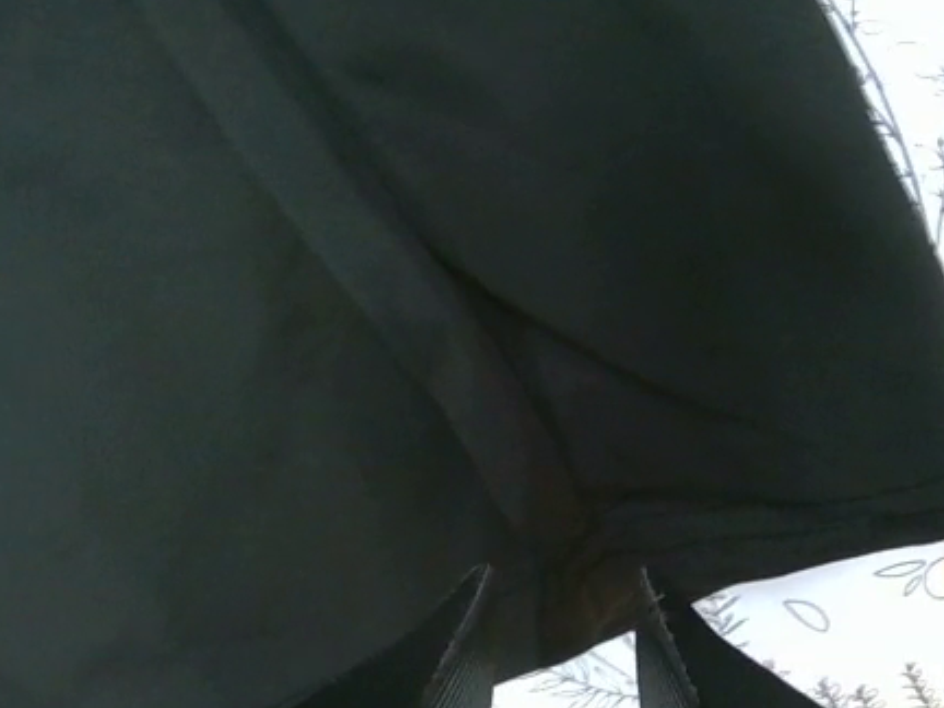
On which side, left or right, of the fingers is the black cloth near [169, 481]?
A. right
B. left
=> B.
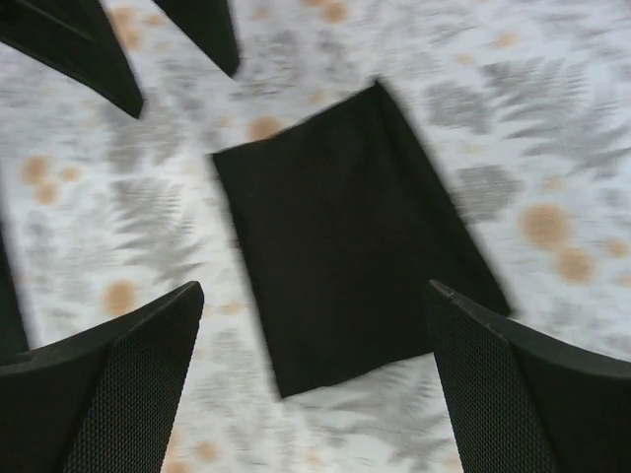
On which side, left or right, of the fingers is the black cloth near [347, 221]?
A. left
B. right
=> B.
